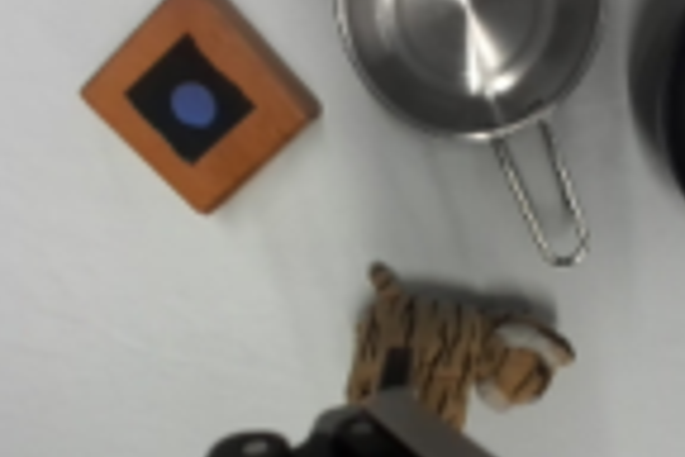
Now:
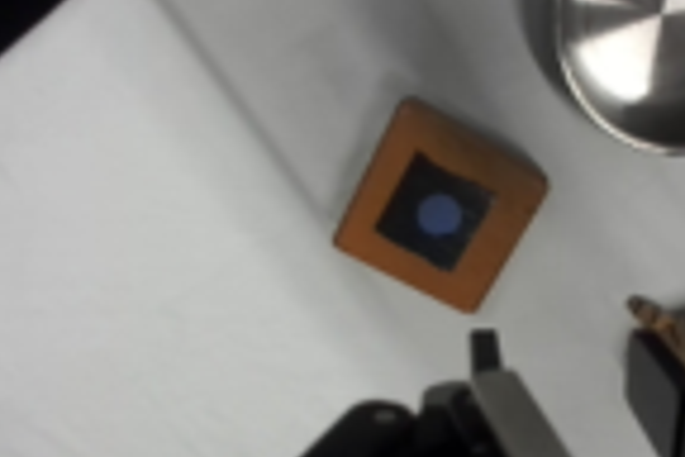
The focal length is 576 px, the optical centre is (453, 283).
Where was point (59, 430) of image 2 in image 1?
out of view
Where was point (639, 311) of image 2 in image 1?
[375, 276]
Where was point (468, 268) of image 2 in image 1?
[210, 169]
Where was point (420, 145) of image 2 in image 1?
[192, 29]
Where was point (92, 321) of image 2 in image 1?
out of view
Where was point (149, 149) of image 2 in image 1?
out of view
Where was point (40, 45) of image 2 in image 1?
out of view
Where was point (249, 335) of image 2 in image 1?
out of view
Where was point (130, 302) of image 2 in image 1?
out of view
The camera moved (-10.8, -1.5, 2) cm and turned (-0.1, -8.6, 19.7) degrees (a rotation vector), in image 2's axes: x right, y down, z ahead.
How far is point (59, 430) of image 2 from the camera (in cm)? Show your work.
Match in image 1: out of view, so can't triangulate
Depth: about 39.5 cm
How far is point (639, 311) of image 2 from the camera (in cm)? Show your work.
Match in image 1: (375, 276)
Lens distortion: small
Corrected for the turn = (375, 276) rotated by (0.1, 8.6, -19.7) degrees = (462, 287)
Disparity in x = 462 - 639 = -177 px
Pixels from centre = 462 - 453 = 9 px
Depth = (focal length * move right - pixels from centre * move ahead) / disparity = (576 * (-10.8) - 9 * 2) / (-177) = (-6220.8 - 18) / (-177) = -6238.8 / (-177) = 35.2 cm
